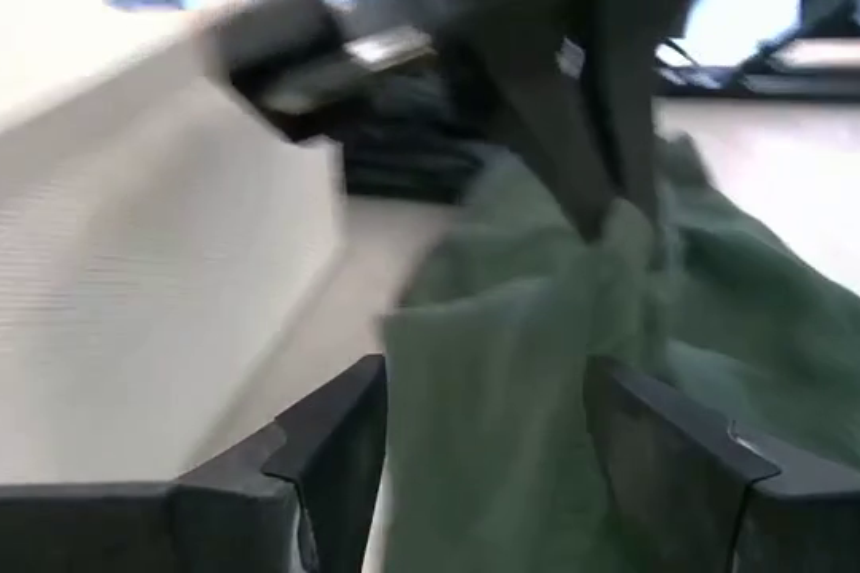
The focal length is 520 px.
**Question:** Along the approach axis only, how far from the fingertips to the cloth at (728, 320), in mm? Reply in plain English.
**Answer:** Approx. 191 millimeters.

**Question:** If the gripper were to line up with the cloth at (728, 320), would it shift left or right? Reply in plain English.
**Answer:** The answer is right.

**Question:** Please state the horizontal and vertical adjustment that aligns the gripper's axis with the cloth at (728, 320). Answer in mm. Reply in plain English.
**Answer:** It's 166 millimeters right and 68 millimeters down.

